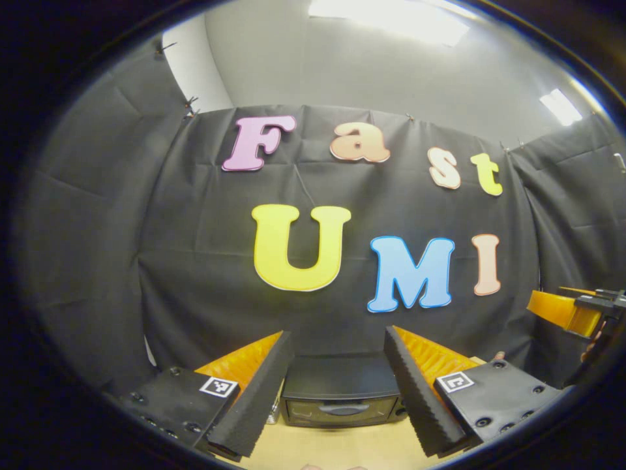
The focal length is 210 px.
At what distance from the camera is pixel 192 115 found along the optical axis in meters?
0.80

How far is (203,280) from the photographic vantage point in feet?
2.23

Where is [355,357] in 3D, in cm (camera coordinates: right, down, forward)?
(12.4, 43.2, 53.4)

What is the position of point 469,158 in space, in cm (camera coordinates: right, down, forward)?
(82.2, -47.6, 80.6)

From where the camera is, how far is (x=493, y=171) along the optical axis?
79.1 cm

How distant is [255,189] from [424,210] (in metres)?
0.68

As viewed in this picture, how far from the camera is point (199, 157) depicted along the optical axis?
0.77 m

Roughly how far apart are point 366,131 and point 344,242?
0.58 meters

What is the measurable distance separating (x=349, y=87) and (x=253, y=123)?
1.33 meters

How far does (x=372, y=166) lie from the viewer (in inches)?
30.93

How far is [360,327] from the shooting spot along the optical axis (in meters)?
0.68

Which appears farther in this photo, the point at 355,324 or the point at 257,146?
the point at 257,146

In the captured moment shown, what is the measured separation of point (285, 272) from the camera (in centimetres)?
70.0

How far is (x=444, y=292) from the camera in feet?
2.25

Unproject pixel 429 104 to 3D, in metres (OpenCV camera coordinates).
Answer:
(1.056, -1.427, 1.363)

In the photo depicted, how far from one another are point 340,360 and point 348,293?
0.884 ft

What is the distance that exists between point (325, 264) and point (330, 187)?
33.3 centimetres

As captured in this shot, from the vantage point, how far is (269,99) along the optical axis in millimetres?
1722

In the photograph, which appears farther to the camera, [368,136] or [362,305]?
[368,136]

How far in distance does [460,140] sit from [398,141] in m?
0.43
